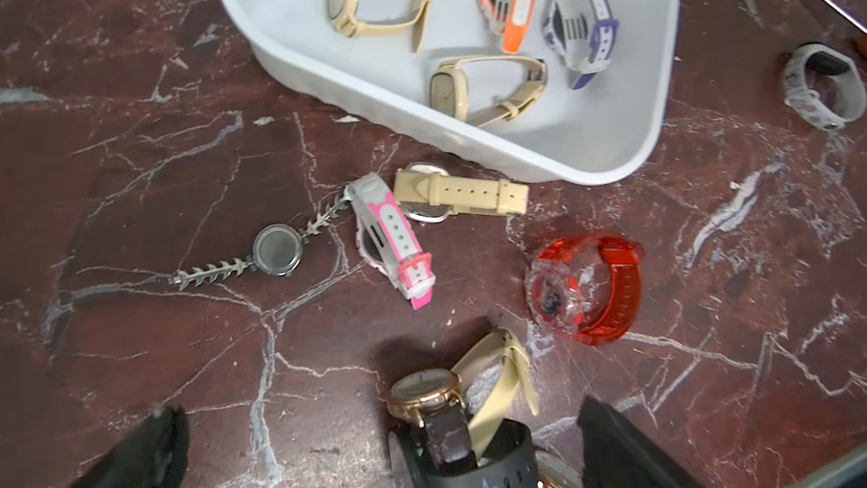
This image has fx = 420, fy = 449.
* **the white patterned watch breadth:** 0.074 meters.
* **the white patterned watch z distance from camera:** 0.360 meters.
